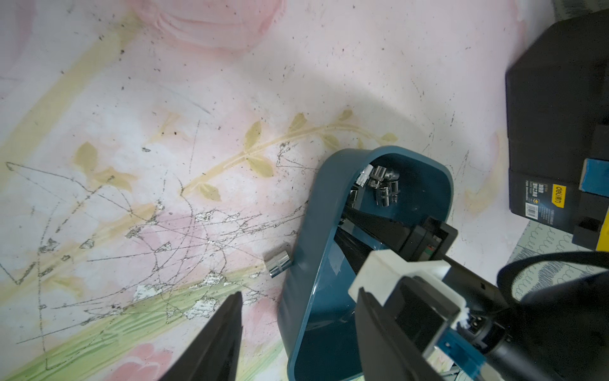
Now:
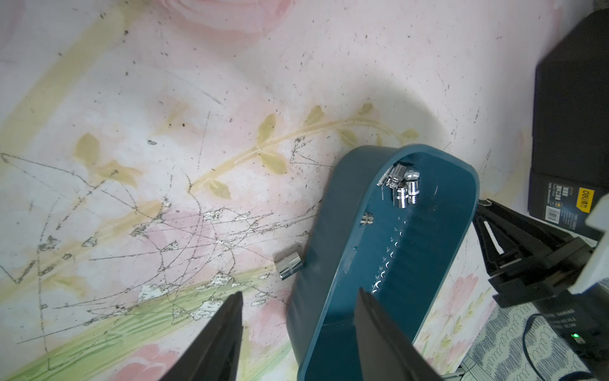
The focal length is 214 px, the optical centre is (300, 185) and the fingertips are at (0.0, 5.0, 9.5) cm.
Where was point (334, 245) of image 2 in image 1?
[318, 242]
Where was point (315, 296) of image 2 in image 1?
[302, 294]
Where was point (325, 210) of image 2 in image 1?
[310, 210]
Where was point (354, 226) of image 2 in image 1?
[335, 223]
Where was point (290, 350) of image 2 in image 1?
[283, 348]
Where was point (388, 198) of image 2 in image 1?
[371, 198]
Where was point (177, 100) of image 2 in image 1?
[169, 111]
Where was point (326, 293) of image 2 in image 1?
[310, 290]
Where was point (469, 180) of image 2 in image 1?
[444, 179]
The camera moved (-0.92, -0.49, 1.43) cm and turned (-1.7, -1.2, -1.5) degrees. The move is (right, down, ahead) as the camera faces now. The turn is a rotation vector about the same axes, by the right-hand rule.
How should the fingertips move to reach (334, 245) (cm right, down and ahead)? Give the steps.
Match in image 1: (318, 242)
Lens distortion: small
Corrected for the turn = (318, 242) rotated by (1.7, 1.2, 1.5) degrees = (321, 236)
Disparity in x = 321 - 334 = -13 px
Pixels from centre = 321 - 300 = 21 px
Depth = (focal length * move right - pixels from centre * move ahead) / disparity = (214 * (-0.92) - 21 * 1.43) / (-13) = (-196.88 - 30.03) / (-13) = -226.91 / (-13) = 17.5 cm
Right of the camera ~ 2.8 cm
Down from the camera ~ 4.6 cm
Offset = (right, down, depth) - fingertips = (2.8, 4.6, 17.5) - (0.0, 5.0, 9.5) = (2.8, -0.4, 8.0) cm
If I closed now, would that point be between the fingertips? no
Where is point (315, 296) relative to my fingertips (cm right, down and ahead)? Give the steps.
Match in image 1: (302, 294)
Lens distortion: small
Corrected for the turn = (302, 294) rotated by (1.7, 1.2, 1.5) degrees = (304, 286)
Disparity in x = 304 - 315 = -11 px
Pixels from centre = 304 - 300 = 4 px
Depth = (focal length * move right - pixels from centre * move ahead) / disparity = (214 * (-0.92) - 4 * 1.43) / (-11) = (-196.88 - 5.72) / (-11) = -202.6 / (-11) = 18.4 cm
Right of the camera ~ 1.3 cm
Down from the camera ~ 9.0 cm
Offset = (right, down, depth) - fingertips = (1.3, 9.0, 18.4) - (0.0, 5.0, 9.5) = (1.3, 4.0, 8.9) cm
If I closed now, would that point be between the fingertips? no
